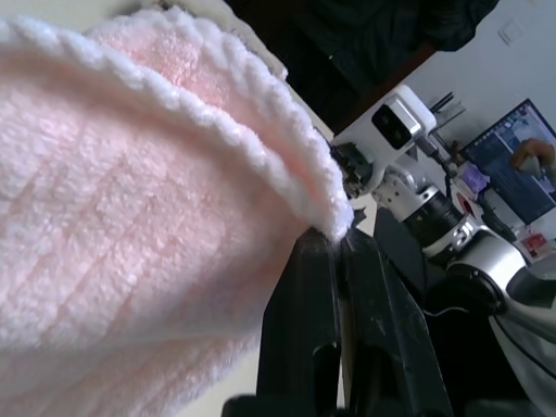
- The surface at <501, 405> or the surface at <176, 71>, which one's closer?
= surface at <501, 405>
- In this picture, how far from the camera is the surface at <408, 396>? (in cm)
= 6.7
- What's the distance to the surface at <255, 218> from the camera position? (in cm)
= 13.1
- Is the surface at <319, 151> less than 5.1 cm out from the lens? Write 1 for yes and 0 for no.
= 0
